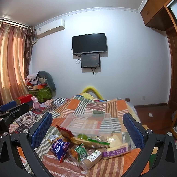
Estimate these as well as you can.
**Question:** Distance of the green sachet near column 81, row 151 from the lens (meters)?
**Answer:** 0.233 m

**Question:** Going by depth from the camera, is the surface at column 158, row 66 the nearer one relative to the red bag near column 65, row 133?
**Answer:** nope

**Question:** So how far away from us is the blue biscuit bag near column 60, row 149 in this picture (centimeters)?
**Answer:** 23.7 cm

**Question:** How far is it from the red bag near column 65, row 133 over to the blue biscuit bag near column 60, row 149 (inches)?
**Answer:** 3.2 in

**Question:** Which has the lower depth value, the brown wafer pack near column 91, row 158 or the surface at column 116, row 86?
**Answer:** the brown wafer pack near column 91, row 158

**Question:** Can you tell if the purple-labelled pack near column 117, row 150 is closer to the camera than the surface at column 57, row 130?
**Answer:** yep

